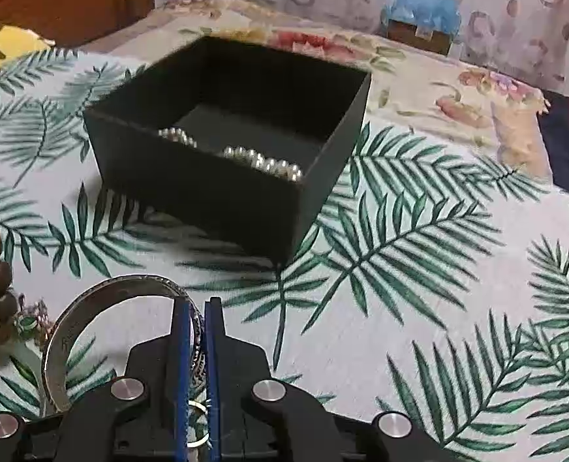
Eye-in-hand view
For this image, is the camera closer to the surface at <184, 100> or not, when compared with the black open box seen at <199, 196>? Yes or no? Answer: no
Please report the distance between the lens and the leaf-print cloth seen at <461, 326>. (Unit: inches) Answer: 7.4 inches
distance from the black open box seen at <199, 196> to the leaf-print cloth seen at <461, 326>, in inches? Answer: 5.9 inches
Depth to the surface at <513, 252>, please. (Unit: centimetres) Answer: 22.6 centimetres
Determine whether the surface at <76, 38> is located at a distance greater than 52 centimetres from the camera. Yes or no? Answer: yes
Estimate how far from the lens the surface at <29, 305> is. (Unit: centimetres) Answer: 17.0 centimetres
